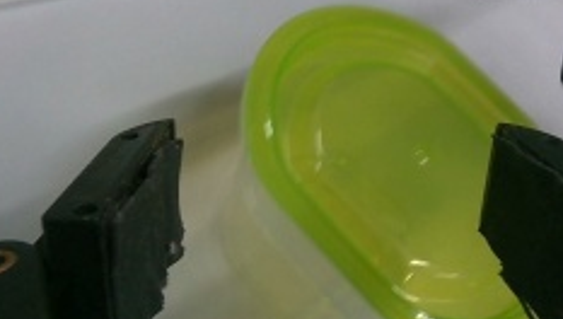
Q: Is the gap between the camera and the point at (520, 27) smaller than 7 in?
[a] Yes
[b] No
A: b
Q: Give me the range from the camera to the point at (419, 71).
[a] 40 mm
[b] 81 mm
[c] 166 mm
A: c
